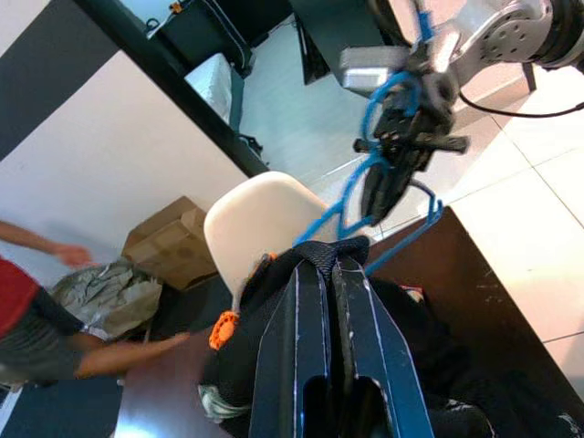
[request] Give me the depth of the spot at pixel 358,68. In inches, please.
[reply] 11.6
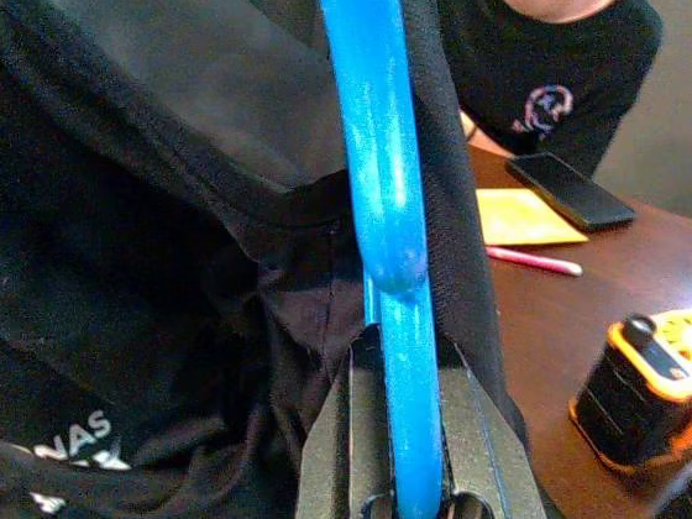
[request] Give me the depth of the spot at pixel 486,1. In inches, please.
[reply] 30.5
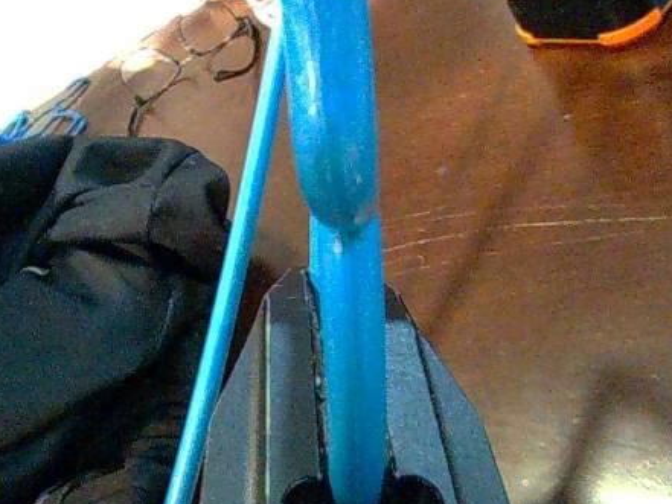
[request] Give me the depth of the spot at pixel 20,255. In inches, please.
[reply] 9.3
